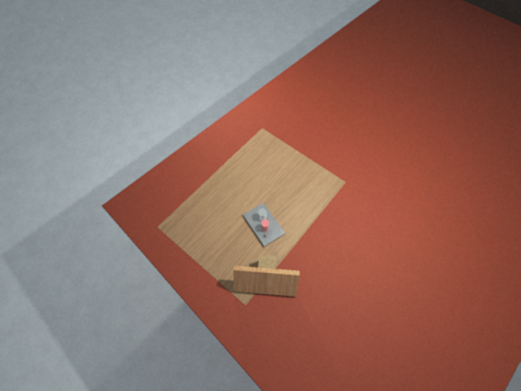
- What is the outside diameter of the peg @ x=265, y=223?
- roughly 0.8 inches
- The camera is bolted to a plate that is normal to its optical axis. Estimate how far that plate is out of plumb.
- roughly 62 degrees
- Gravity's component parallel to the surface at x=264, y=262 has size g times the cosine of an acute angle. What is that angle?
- roughly 90 degrees
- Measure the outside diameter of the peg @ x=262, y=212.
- roughly 0.9 inches
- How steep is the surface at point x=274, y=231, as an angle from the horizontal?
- roughly 0 degrees
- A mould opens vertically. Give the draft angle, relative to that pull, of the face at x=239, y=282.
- roughly 30 degrees
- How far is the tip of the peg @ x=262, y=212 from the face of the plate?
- roughly 1.4 inches
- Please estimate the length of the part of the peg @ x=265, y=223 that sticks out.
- roughly 1.3 inches
